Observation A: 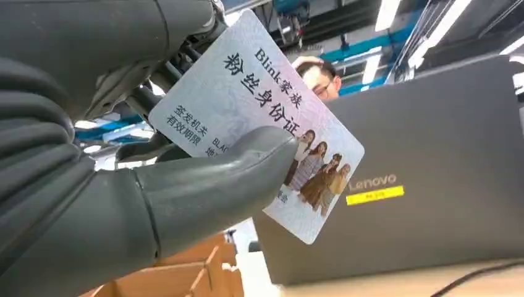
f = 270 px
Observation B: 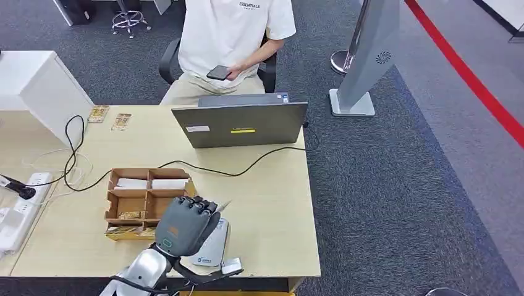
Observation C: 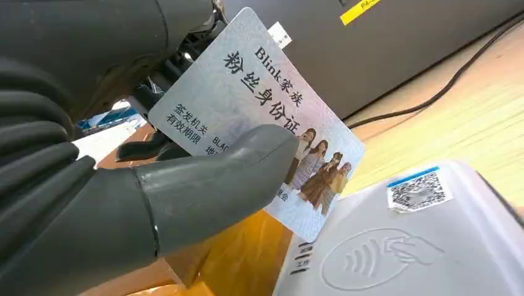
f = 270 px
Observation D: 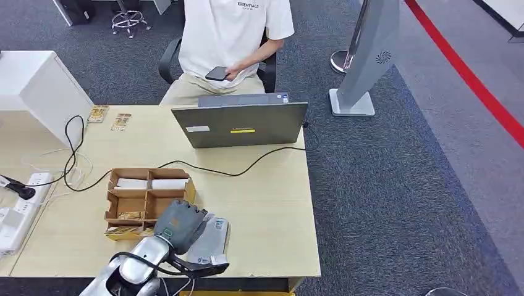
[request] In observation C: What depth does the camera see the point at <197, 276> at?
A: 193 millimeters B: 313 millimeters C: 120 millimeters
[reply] C
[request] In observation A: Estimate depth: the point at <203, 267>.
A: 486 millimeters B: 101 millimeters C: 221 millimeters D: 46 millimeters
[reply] C
